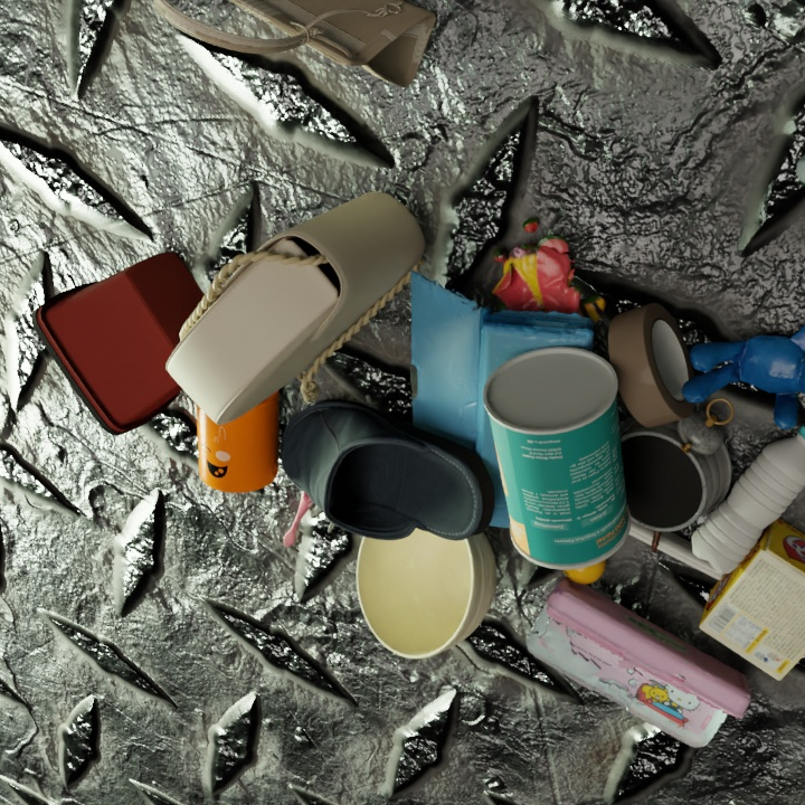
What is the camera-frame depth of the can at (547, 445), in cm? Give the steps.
Opposite edges: (550, 347), (567, 571)
Physical span across the view ≈ 17.4 cm
Span in the image = √((567 - 550)² + (571 - 347)²) = 225 px
Focal length ≈ 1030 px
Depth = focal length · physical span / span in the image = 1030 · 17.4 / 225 = 79.7 cm
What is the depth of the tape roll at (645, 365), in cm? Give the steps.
Opposite edges: (634, 308), (669, 423)
Physical span across the view ≈ 9.4 cm
Span in the image = √((669 - 634)² + (423 - 308)²) = 120 px
Depth = focal length · physical span / span in the image = 1030 · 9.4 / 120 = 80.7 cm
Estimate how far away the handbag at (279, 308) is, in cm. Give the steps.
Opposite edges: (183, 393), (406, 207)
Physical span across the view ≈ 23.7 cm
Span in the image = √((406 - 183)² + (393 - 207)²) = 290 px
Depth = focal length · physical span / span in the image = 1030 · 23.7 / 290 = 84.2 cm
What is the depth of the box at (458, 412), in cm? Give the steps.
Opposite edges: (500, 311), (500, 527)
Physical span across the view ≈ 18.6 cm
Span in the image = 527 - 311 = 216 px
Depth = focal length · physical span / span in the image = 1030 · 18.6 / 216 = 88.7 cm
